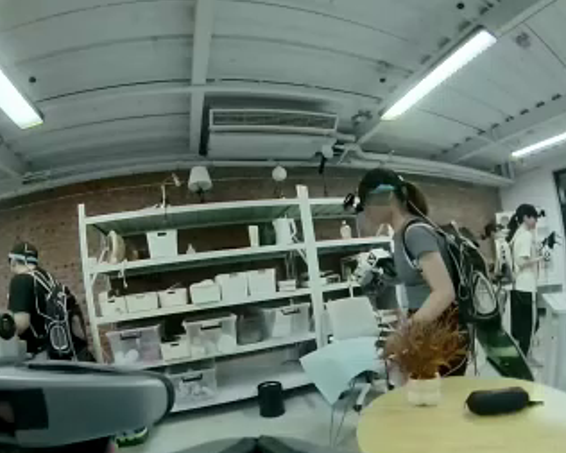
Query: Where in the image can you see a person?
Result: (423, 271)
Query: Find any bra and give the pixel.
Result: Can't see any bra
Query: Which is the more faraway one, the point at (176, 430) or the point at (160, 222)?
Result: The point at (160, 222)
